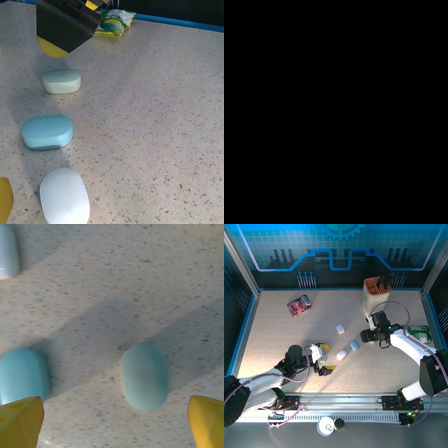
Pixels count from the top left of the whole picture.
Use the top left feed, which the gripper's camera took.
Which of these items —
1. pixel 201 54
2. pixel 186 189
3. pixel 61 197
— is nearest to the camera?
pixel 61 197

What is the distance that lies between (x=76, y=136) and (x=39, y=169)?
2.39 inches

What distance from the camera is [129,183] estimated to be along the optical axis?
0.806ft

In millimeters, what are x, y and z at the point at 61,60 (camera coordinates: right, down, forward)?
(-96, -100, 448)

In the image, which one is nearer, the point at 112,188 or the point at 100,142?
the point at 112,188

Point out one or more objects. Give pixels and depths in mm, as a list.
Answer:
- white case [64, 201]: 203 mm
- blue case [47, 132]: 268 mm
- pale green case [61, 81]: 347 mm

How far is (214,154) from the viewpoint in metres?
0.28

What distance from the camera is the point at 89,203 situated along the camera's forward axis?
208 millimetres

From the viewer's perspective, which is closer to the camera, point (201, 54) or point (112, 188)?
point (112, 188)

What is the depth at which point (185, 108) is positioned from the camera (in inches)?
13.38

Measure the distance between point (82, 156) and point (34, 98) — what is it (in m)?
0.14

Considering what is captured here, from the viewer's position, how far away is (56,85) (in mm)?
349

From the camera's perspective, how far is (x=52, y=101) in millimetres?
351

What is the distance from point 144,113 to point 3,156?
19.0 cm

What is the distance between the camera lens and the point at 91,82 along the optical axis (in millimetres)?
391

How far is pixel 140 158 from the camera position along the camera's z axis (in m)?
0.27

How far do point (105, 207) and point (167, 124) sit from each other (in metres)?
0.14

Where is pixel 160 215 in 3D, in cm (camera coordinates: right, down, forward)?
(4.6, 9.9, 21.9)
